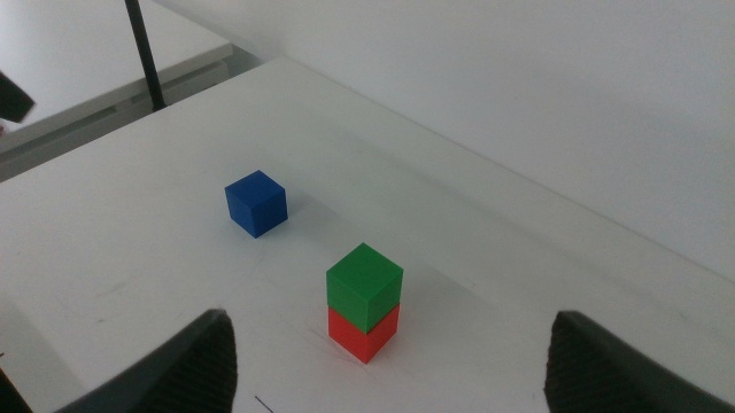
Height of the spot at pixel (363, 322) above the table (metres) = 0.064
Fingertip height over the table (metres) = 0.356
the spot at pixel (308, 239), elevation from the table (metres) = 0.000
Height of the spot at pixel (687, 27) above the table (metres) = 0.256
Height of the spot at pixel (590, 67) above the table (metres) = 0.183
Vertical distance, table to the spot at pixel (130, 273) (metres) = 0.000
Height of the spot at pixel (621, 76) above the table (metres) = 0.186
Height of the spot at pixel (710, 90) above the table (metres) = 0.205
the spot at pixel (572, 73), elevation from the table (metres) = 0.169
